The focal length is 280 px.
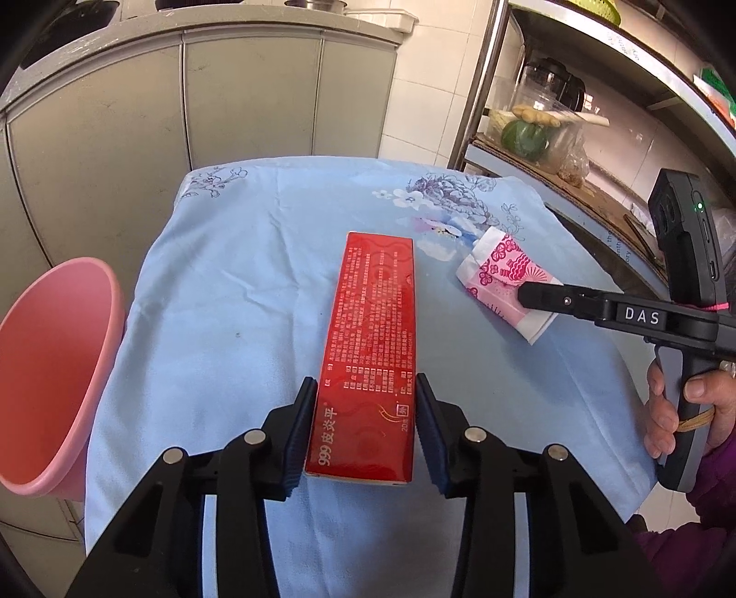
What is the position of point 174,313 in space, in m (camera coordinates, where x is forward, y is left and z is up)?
(0.159, 0.129, -0.001)

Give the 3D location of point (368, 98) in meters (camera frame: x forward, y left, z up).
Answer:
(0.787, -0.007, 0.745)

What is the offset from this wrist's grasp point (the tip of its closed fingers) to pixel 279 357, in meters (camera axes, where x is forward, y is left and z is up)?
(0.026, 0.050, 0.009)

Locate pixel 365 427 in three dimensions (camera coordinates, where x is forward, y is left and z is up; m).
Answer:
(0.101, 0.000, -0.044)

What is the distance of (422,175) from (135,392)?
14.20 inches

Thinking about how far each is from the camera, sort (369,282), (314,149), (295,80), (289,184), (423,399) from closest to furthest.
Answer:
1. (423,399)
2. (369,282)
3. (289,184)
4. (295,80)
5. (314,149)

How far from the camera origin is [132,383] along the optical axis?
11.8cm

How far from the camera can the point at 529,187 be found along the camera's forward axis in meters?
0.365

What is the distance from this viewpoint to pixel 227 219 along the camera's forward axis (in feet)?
0.751

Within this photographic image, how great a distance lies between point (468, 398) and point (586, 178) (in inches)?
34.68

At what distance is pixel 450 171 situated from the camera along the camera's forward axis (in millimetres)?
346

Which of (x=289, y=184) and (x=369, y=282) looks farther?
(x=289, y=184)

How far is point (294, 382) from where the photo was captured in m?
0.148

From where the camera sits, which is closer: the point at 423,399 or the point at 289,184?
the point at 423,399

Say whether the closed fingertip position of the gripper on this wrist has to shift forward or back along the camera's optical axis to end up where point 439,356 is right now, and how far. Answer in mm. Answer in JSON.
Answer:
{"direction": "forward", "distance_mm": 44}

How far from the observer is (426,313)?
0.197 metres

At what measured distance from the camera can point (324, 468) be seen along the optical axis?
92 millimetres

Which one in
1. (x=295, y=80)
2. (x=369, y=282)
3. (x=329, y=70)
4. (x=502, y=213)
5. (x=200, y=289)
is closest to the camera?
(x=369, y=282)

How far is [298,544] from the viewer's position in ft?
0.304

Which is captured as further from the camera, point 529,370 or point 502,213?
point 502,213

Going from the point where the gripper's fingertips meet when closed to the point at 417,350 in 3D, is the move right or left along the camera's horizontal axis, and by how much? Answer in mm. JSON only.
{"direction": "right", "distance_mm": 32}

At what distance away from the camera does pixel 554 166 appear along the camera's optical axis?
444mm

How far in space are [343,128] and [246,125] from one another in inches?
14.98

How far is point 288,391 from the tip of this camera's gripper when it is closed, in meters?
0.045

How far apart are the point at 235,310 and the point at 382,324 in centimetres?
10.2

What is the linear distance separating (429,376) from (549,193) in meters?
0.487

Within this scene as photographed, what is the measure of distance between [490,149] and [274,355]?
54.3cm
